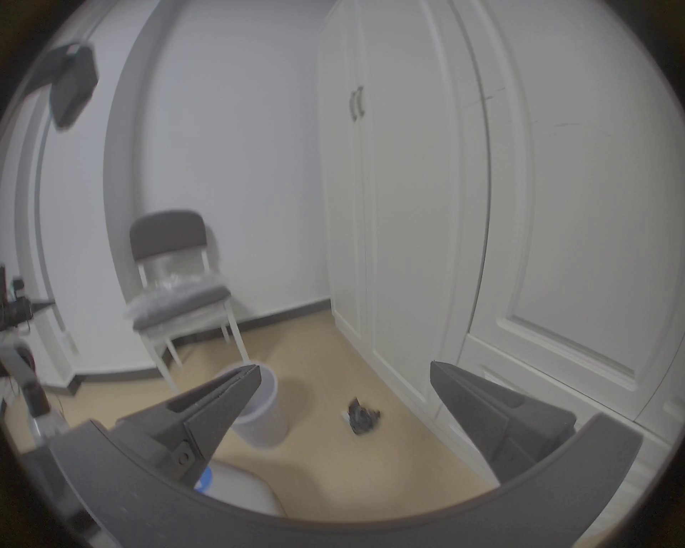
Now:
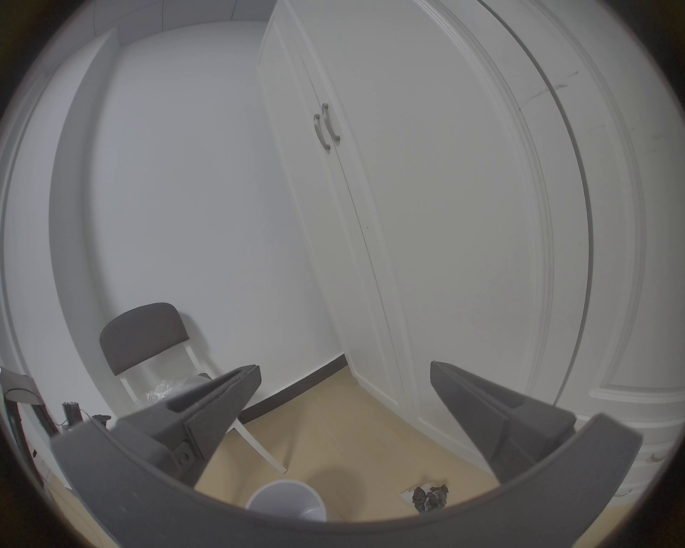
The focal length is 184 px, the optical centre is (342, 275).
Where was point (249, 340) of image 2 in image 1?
[256, 261]
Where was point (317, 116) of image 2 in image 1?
[353, 92]
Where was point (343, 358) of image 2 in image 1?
[328, 300]
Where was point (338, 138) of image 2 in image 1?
[363, 112]
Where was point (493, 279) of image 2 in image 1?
[432, 217]
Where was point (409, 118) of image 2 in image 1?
[405, 110]
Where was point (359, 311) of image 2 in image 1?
[349, 247]
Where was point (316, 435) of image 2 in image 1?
[288, 352]
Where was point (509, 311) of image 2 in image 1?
[440, 241]
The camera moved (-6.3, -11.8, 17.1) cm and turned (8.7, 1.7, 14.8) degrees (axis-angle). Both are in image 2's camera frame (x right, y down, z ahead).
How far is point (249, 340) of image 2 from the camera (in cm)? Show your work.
Match in image 1: (256, 261)
Lens distortion: too large to triangulate
Estimated depth ~ 84.0 cm
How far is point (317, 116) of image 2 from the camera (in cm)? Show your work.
Match in image 1: (353, 92)
Lens distortion: too large to triangulate
Estimated depth ~ 37.8 cm
